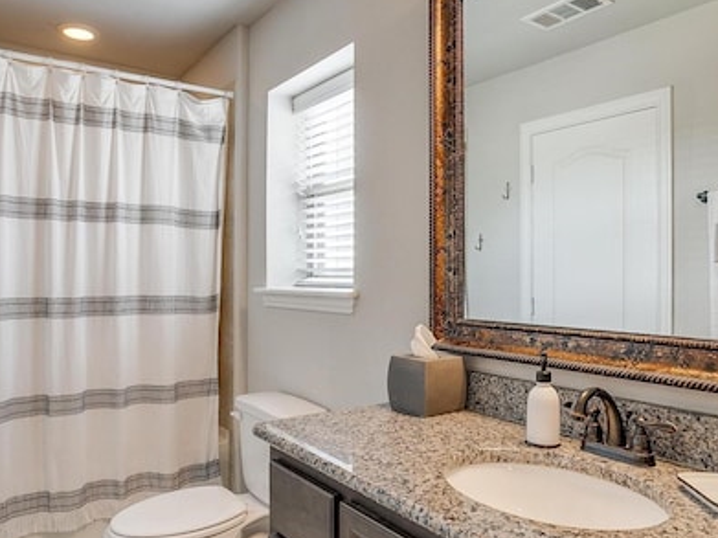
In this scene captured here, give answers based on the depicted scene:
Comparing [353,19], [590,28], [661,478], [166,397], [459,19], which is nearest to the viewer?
[661,478]

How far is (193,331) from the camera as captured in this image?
267 centimetres

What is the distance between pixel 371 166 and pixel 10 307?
1.52 m

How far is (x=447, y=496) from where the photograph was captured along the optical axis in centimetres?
94

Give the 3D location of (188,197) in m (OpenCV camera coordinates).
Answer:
(-0.79, -0.33, 2.68)

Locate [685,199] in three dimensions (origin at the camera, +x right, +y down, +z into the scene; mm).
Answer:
(629, -134, 1105)

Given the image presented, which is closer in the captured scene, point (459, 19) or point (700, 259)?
point (700, 259)

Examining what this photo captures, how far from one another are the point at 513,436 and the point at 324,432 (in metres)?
0.43

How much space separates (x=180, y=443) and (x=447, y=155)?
1834 mm

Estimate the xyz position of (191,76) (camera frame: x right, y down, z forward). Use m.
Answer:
(-0.97, -1.12, 3.40)

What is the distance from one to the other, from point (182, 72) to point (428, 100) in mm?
2295

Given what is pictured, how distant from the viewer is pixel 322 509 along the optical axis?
45.8 inches

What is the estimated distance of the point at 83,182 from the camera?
242 cm

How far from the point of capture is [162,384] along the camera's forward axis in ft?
8.45

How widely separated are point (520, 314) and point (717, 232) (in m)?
0.49

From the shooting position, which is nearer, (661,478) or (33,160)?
(661,478)

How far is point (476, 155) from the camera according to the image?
5.03 ft

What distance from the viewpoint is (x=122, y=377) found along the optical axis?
247cm

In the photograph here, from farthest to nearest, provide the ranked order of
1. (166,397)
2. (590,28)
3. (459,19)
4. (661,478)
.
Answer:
(166,397)
(459,19)
(590,28)
(661,478)

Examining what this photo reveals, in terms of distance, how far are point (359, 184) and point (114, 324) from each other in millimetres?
1250

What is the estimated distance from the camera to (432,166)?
1.66 m

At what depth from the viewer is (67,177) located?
239 centimetres

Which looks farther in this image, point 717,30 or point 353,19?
point 353,19
